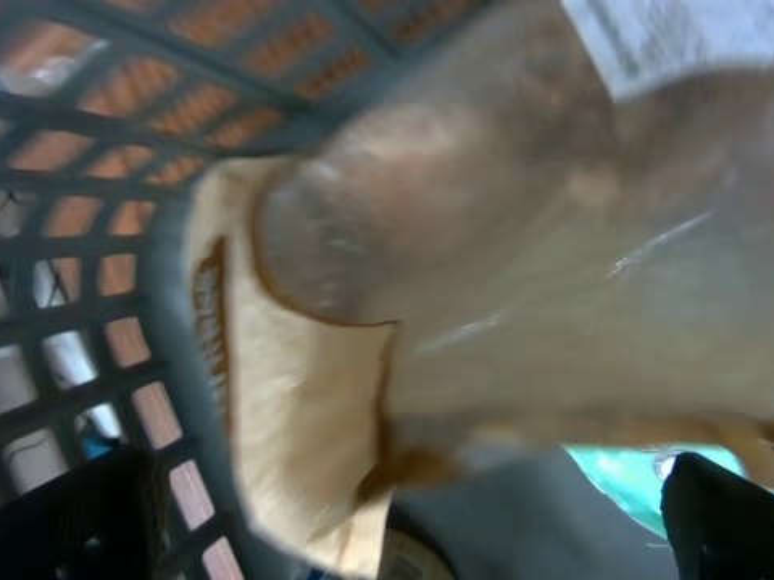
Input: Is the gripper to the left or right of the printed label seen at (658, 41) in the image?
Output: left
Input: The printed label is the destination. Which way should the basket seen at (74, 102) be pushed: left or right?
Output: right
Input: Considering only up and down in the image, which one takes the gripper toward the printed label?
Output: up
